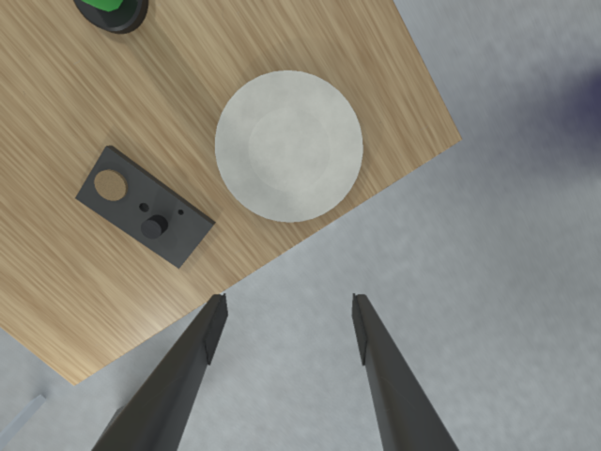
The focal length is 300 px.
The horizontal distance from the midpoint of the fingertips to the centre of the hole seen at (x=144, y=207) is 24.5 cm.
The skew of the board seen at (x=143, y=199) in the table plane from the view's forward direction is 52°.
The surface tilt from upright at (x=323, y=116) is 70°.
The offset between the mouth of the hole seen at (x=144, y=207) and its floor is 1.0 cm.
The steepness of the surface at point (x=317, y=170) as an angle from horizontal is 0°.
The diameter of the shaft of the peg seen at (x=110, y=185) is 4.6 cm.
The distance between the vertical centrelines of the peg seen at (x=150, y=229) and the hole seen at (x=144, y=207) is 3.3 cm.
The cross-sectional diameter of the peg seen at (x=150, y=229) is 3.1 cm.
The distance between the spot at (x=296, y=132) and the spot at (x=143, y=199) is 25.6 cm.
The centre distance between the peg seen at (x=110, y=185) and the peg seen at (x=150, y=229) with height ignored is 8.7 cm.
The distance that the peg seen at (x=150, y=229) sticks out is 2.5 cm.
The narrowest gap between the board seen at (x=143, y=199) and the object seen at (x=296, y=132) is 6.0 cm.
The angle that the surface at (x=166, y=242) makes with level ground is 0°.
